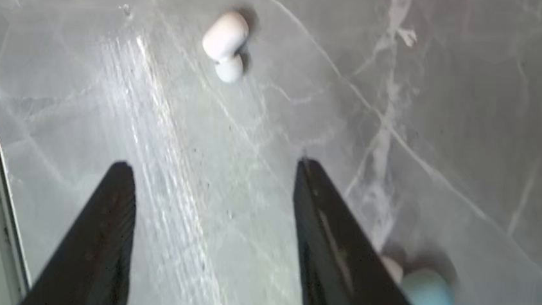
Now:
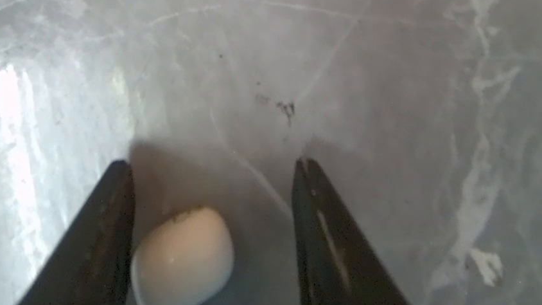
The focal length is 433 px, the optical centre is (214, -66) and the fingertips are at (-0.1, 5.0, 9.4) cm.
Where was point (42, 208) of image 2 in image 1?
[176, 30]
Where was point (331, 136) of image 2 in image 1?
out of view
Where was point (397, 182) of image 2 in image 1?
out of view
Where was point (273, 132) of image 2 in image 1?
out of view
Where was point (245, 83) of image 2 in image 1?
out of view
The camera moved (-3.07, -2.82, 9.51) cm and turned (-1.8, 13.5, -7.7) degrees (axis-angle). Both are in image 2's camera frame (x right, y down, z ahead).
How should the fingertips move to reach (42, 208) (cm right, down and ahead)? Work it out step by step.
In image 1: (176, 30)
Lens distortion: small
Without the rotation = (176, 30) rotated by (1.8, -13.5, 7.7) degrees = (57, 7)
Disparity in y = 7 − 208 = -201 px
Pixels from centre = 7 − (-66) = 73 px
Depth = (focal length × move down − pixels from centre × move ahead) ÷ disparity = (433 × (-2.82) − 73 × 9.51) ÷ (-201) = (-1221.06 − 694.23) ÷ (-201) = -1915.29 ÷ (-201) = 9.5 cm
Right of the camera ≈ -3.8 cm
Down from the camera ≈ 5.6 cm
Offset = (right, down, depth) − fingertips = (-3.8, 5.6, 9.5) − (-0.1, 5.0, 9.4) = (-3.7, 0.6, 0.1) cm
Between the fingers? maybe
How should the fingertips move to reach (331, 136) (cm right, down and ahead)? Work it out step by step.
In image 1: out of view, so can't triangulate
Depth ≈ 10.1 cm
Right of the camera ≈ 2.7 cm
Down from the camera ≈ 4.4 cm
Offset = (right, down, depth) − fingertips = (2.7, 4.4, 10.1) − (-0.1, 5.0, 9.4) = (2.8, -0.6, 0.7) cm
Between the fingers? maybe
